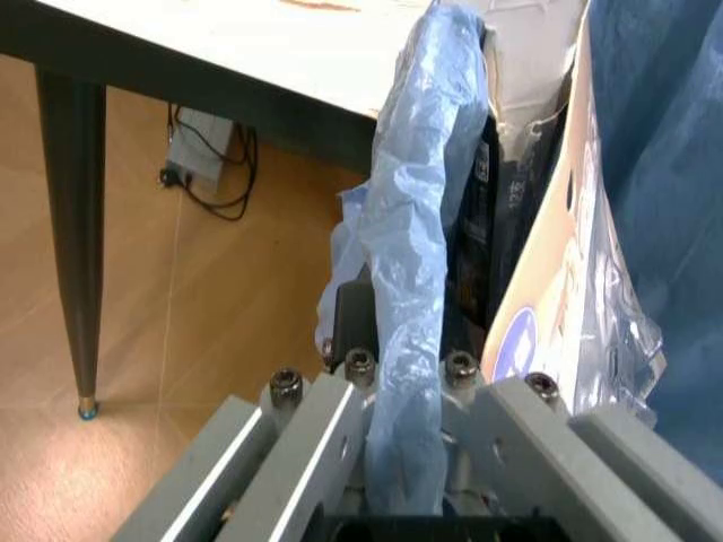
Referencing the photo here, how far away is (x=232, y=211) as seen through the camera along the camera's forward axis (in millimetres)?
1008

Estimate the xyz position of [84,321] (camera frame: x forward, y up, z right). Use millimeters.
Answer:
(498, -43, -380)

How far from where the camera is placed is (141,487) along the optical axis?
2.342 ft

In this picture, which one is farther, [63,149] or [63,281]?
[63,281]

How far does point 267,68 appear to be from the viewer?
21.8cm

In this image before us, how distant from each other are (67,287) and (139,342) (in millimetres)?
402

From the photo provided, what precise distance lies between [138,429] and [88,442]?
0.279ft

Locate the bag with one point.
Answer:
[408, 283]

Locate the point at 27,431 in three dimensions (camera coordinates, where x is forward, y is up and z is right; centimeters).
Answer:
(68.5, -21.5, -62.8)

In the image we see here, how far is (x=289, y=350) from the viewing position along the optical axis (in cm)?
95.0

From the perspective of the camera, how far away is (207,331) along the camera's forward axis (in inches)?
34.61

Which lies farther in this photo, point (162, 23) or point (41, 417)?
point (41, 417)

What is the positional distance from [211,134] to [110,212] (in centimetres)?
29.6

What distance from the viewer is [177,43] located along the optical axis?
200mm

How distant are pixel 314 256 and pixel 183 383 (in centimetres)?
42.9

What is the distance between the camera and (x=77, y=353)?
0.556 meters

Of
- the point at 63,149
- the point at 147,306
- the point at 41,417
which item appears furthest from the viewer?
the point at 147,306

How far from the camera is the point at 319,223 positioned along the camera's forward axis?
3.667ft
